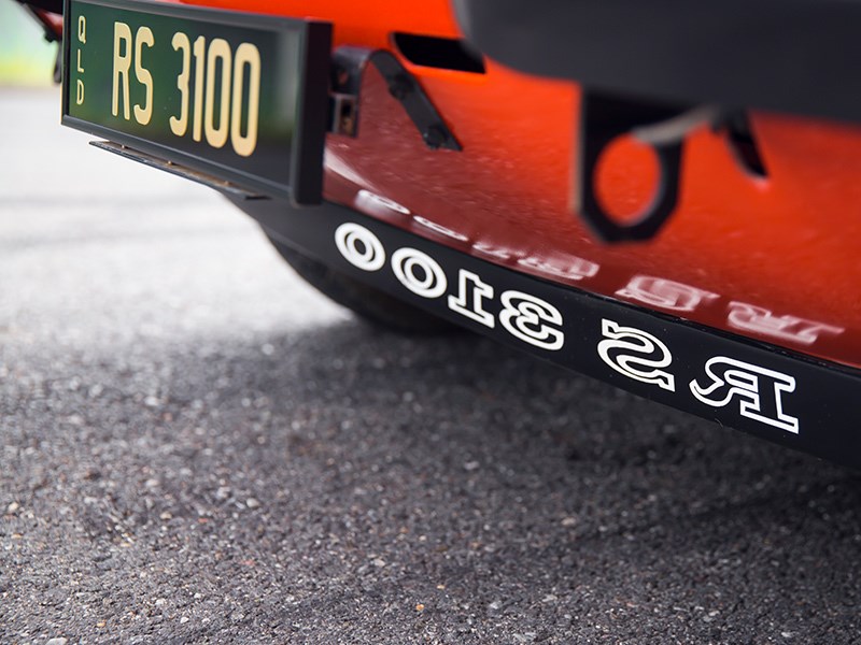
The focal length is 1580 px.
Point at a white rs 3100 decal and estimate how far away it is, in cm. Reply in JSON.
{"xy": [551, 329], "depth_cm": 118.0}
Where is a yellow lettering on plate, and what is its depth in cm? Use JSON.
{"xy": [122, 68], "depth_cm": 122.5}
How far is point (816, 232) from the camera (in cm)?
96.1
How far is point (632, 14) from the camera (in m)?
0.853
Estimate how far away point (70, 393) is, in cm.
156.5
